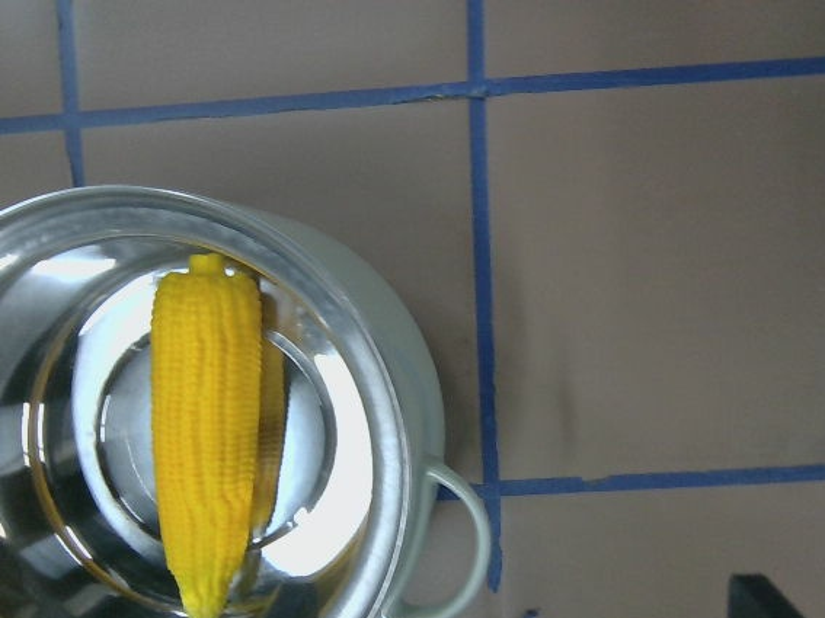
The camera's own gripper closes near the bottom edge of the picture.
Relative to the end effector, the pot seen at [95, 610] falls on the left.
For the fingers to point right at the pot seen at [95, 610], the wrist-cam view says move down.
The axial distance from the jaws to the pot seen at [95, 610] is 18.0 cm.
